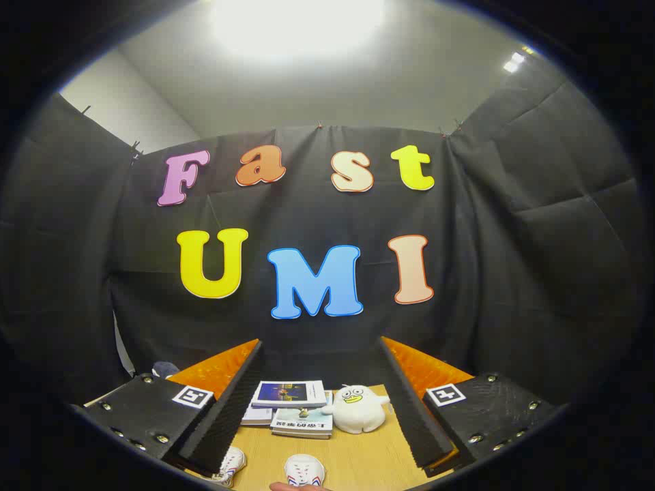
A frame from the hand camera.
The distance between the lens and the spot at pixel (349, 396) is 47cm.
The distance between the lens and the spot at pixel (217, 222) is 87cm.
The distance between the lens and the spot at pixel (182, 204) is 89cm.
